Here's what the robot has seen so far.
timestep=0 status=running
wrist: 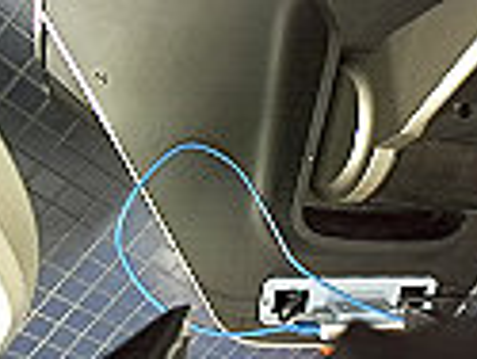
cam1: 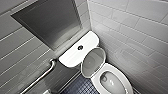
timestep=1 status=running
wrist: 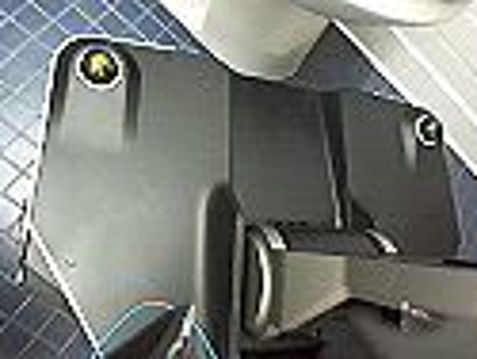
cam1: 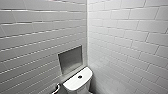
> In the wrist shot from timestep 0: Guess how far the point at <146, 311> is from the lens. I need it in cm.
71.9
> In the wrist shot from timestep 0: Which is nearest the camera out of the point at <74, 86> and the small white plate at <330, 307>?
point at <74, 86>
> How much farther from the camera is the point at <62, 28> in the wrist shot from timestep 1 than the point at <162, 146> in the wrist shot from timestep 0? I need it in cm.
41.3
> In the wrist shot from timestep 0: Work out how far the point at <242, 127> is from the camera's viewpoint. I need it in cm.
31.3
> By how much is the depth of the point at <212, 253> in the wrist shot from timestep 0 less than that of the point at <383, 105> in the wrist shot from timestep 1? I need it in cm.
26.6
